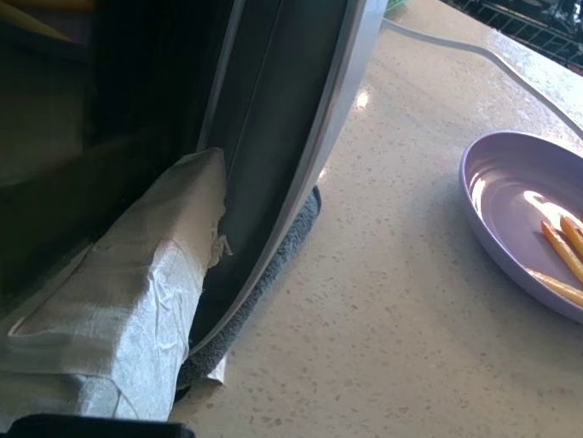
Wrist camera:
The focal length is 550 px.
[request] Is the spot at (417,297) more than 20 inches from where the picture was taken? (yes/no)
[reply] No.
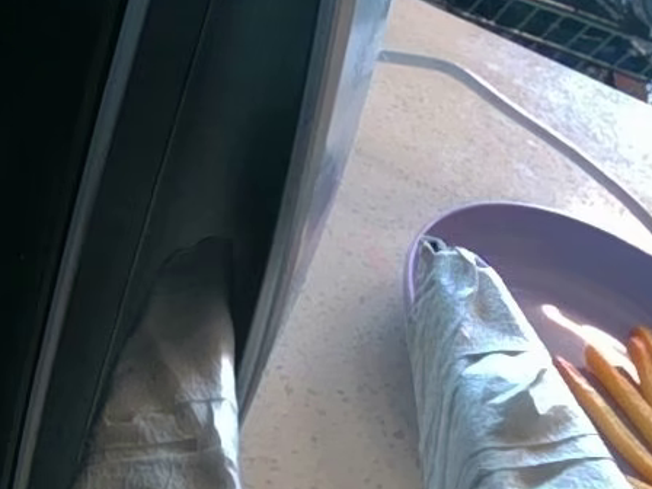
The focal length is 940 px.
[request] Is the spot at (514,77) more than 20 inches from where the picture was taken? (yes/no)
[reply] Yes.
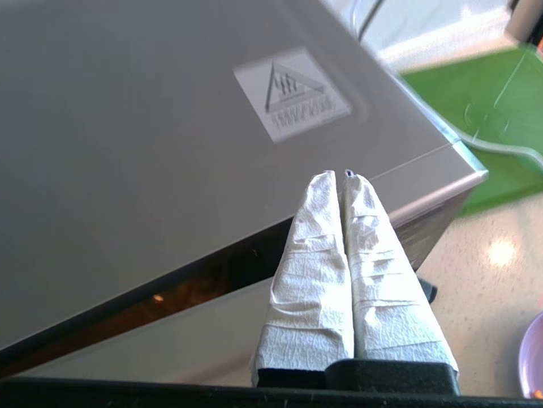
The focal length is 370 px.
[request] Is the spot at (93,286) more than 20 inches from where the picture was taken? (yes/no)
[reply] No.
